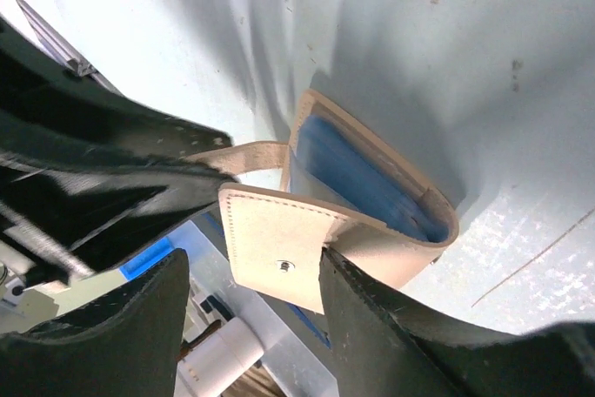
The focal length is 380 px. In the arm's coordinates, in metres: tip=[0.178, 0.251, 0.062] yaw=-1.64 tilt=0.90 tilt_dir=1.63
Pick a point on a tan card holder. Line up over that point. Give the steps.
Tan card holder: pixel (281, 224)
Spot straight below the gripper: (264, 246)
Gap right in the picture ~ 0.004 m
Gap up in the picture ~ 0.017 m
Picture right, in the arm's axes = (cos(yaw), sin(yaw)) = (cos(-1.64), sin(-1.64)) = (-0.069, -0.998)
Picture up, in the arm's axes = (-sin(yaw), cos(yaw)) = (0.998, -0.069)
Move = gap right * picture right + gap up * picture up = 0.004 * (-0.069, -0.998) + 0.017 * (0.998, -0.069) = (0.017, -0.005) m
Target = tip + move = (0.178, 0.251) + (0.017, -0.005) = (0.195, 0.246) m
Length of the move = sqrt(0.017**2 + (-0.005)**2) = 0.018 m
Lined up already (within 0.02 m)? 0.018 < 0.02, so yes
